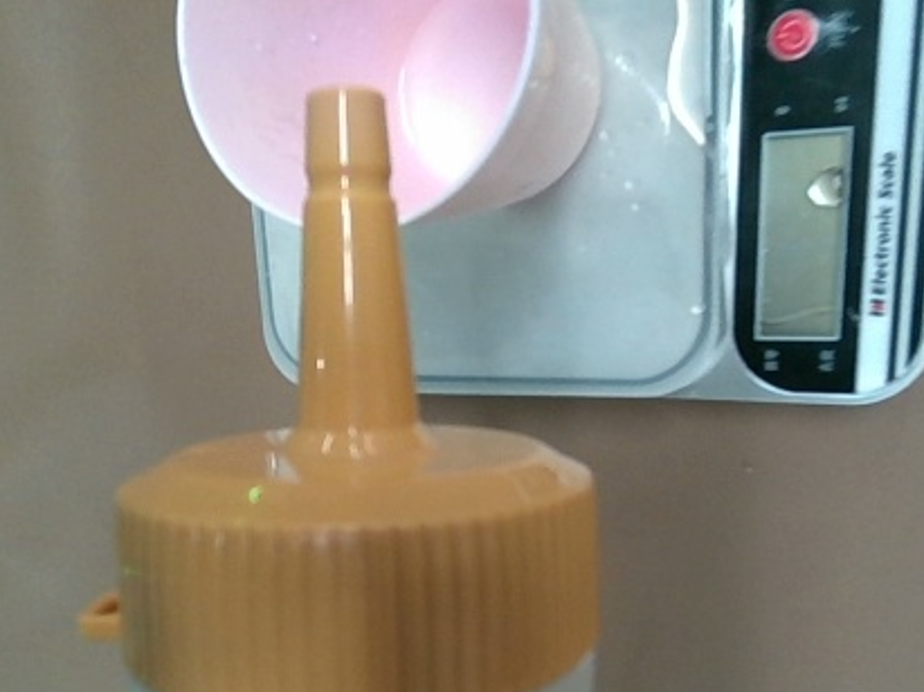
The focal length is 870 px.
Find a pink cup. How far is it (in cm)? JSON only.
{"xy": [444, 10], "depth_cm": 23.2}
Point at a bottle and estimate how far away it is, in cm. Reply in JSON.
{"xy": [358, 627], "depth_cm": 7.5}
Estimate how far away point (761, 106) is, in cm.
22.9
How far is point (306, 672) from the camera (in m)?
0.076
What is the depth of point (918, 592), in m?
0.261
